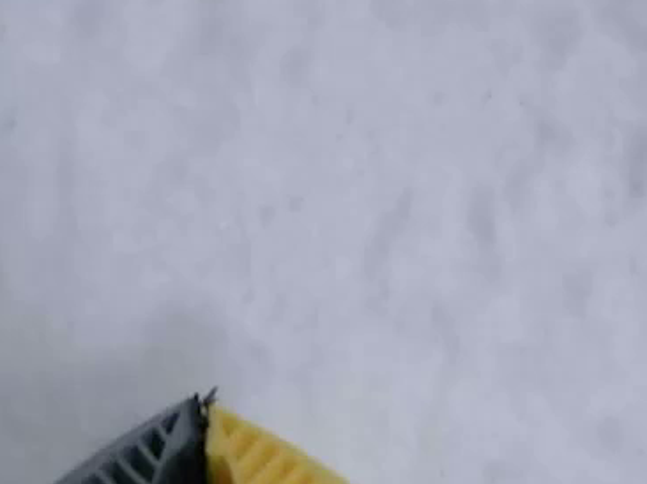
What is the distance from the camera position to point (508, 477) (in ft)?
0.43

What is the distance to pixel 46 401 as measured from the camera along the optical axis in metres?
0.14

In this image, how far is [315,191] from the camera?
5.61 inches

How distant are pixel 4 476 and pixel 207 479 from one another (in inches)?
1.85

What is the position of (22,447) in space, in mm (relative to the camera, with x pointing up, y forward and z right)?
(-37, 138, -54)

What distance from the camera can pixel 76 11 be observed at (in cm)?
15.2

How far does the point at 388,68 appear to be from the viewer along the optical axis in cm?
14.6

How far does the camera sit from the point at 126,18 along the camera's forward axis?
0.496 ft

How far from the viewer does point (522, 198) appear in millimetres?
139

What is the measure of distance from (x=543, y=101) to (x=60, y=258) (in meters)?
0.09

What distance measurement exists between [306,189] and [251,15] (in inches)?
1.37

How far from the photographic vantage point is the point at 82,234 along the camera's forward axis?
0.473ft

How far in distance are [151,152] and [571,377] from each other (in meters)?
0.08

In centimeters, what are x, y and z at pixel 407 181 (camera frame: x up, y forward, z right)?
(1.1, 14.1, 1.4)

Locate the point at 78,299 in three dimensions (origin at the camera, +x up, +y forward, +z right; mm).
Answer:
(-10, 142, -45)

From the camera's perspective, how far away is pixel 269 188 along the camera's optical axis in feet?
0.47
